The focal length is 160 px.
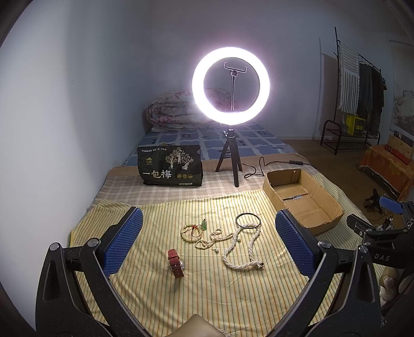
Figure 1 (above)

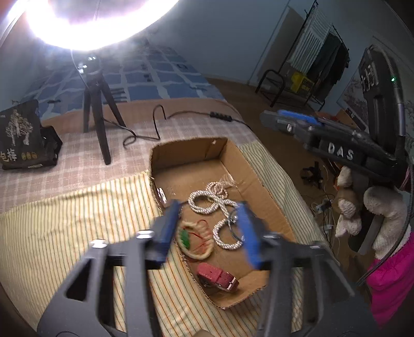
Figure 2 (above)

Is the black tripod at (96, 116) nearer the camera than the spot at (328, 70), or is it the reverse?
Looking at the black tripod at (96, 116) and the spot at (328, 70), the camera sits closer to the black tripod at (96, 116).

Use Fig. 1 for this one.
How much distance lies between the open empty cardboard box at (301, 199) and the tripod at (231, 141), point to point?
The estimated distance from the tripod at (231, 141) to the open empty cardboard box at (301, 199) is 0.316 meters.

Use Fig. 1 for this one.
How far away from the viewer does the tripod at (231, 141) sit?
Looking through the camera, the tripod at (231, 141) is about 0.548 meters away.

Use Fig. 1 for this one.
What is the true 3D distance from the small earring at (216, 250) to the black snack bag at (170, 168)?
The distance separating the small earring at (216, 250) and the black snack bag at (170, 168) is roughly 0.317 meters.

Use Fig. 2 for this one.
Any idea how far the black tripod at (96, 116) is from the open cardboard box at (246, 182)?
The black tripod at (96, 116) and the open cardboard box at (246, 182) sit about 0.305 meters from each other.

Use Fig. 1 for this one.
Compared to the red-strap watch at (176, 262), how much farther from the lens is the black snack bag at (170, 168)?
Taking the red-strap watch at (176, 262) as the reference, the black snack bag at (170, 168) is farther away by 0.288 meters.

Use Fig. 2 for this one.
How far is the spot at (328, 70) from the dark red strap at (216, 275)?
Between the spot at (328, 70) and the dark red strap at (216, 275), the distance is 2.293 meters.

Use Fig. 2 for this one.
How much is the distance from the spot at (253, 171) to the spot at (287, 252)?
The real-world distance between the spot at (253, 171) and the spot at (287, 252) is approximately 0.227 meters.

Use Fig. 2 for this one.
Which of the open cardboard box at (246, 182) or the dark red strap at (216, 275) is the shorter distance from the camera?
Out of the open cardboard box at (246, 182) and the dark red strap at (216, 275), closest to the camera is the dark red strap.

